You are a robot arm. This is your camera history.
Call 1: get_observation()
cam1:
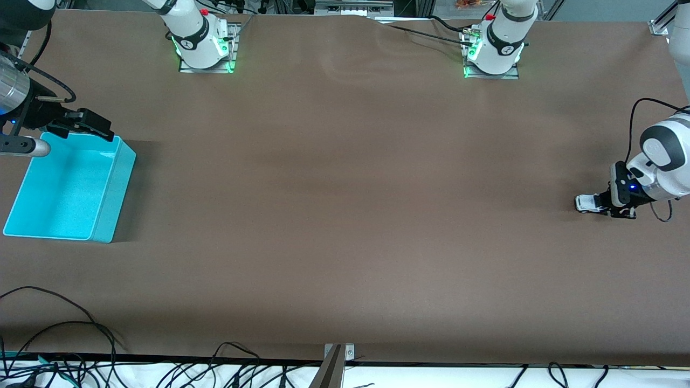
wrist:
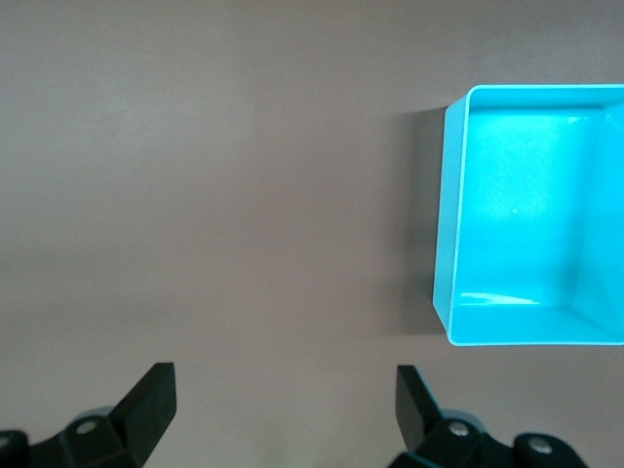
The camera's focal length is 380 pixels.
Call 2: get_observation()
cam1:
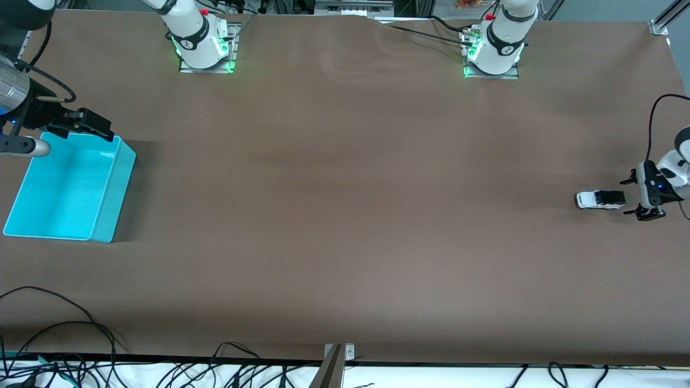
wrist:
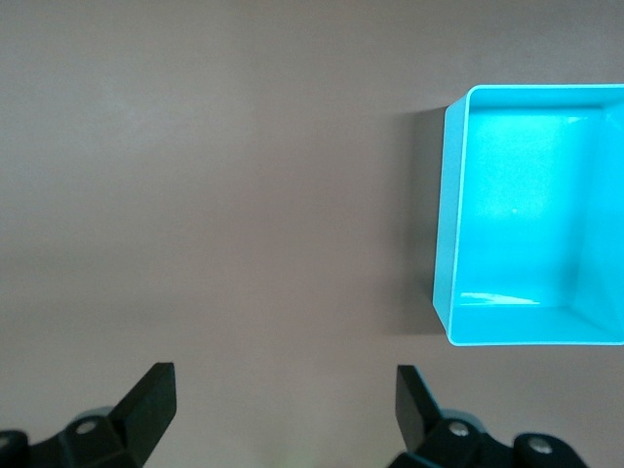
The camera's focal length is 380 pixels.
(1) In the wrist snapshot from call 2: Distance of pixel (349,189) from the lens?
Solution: around 48.8 centimeters
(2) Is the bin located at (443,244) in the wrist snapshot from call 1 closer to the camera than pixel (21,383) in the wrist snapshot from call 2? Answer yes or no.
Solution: yes
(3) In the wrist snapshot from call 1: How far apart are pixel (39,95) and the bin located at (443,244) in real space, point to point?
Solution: around 53.8 centimeters
